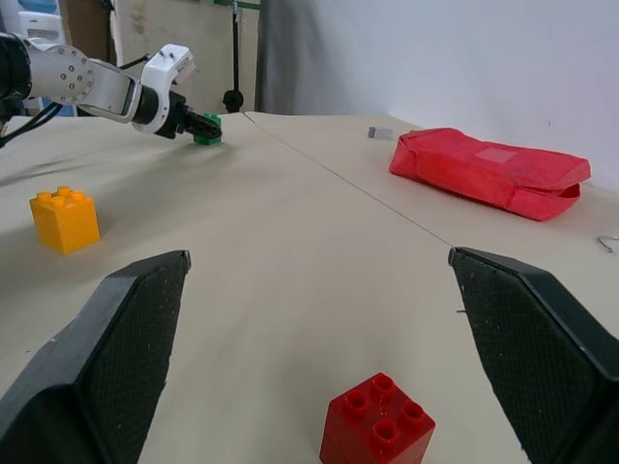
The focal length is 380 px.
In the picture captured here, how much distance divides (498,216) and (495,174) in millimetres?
54

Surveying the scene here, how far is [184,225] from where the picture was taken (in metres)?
0.358

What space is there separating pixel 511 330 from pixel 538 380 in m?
0.010

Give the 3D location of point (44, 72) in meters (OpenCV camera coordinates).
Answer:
(-0.232, -0.143, 0.337)

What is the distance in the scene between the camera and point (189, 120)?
51.6 centimetres

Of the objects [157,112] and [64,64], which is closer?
[64,64]

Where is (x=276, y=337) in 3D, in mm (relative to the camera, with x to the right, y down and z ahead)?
(-18, 67, 239)

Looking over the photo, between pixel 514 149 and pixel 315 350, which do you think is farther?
pixel 514 149

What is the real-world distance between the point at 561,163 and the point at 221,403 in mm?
567

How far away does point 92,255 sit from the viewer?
0.307 meters

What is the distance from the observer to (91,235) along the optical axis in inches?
12.00

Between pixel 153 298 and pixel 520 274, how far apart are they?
0.243 feet

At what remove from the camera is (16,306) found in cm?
24.7

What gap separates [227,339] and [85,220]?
159mm

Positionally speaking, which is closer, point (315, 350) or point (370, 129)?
point (315, 350)

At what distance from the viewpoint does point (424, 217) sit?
1.416ft

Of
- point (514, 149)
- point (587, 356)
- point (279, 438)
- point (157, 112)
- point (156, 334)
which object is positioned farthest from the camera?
point (514, 149)

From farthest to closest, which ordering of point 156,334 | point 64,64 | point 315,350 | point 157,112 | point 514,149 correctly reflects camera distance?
point 514,149, point 157,112, point 64,64, point 315,350, point 156,334

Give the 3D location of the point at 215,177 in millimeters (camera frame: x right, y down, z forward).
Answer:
(-114, -69, 485)

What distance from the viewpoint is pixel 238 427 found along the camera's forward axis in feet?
0.598

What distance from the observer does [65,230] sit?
0.287 m

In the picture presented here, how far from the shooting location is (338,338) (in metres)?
0.243

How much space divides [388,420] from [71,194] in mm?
273
